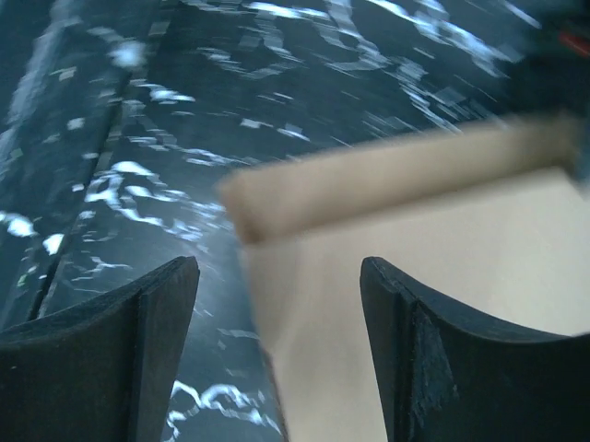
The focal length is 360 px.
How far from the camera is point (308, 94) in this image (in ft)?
0.936

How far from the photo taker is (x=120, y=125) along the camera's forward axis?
28.1 cm

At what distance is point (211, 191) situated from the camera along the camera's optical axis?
27.7 centimetres

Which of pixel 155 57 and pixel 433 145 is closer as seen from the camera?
pixel 433 145

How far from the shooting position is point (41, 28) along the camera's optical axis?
0.942ft

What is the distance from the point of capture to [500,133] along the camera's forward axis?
0.255m

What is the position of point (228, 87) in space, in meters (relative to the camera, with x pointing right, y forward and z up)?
(-0.053, 0.285, 0.108)

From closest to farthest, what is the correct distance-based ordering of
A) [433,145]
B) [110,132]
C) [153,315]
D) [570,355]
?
[570,355] → [153,315] → [433,145] → [110,132]

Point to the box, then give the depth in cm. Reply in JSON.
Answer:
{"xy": [415, 259], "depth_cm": 21.4}

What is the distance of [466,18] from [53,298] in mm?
391

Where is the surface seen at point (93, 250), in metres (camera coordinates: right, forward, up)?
(-0.152, 0.272, -0.019)

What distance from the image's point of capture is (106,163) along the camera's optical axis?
278 millimetres

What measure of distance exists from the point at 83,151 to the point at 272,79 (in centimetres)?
15.8

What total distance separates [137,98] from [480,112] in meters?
0.272

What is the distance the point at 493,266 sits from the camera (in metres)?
0.214

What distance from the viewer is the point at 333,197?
0.844ft

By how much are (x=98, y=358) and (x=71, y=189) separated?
0.808 ft

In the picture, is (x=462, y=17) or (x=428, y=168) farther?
(x=462, y=17)
